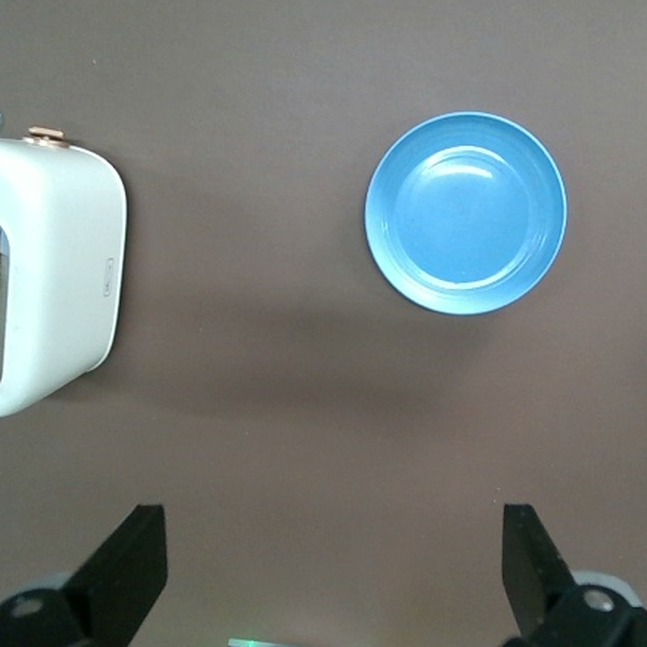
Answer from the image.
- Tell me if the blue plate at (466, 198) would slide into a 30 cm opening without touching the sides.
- yes
